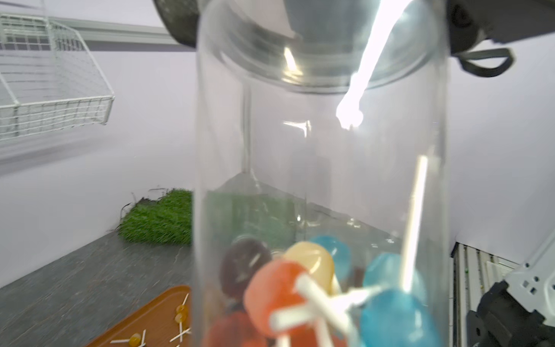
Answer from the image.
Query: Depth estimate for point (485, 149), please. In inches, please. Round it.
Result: 21 inches
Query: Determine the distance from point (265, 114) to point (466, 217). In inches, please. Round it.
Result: 28 inches
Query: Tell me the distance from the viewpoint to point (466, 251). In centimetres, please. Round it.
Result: 61 centimetres
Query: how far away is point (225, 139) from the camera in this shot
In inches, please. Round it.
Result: 5 inches
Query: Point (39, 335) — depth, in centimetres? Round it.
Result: 42 centimetres
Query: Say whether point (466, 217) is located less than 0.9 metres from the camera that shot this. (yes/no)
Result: yes
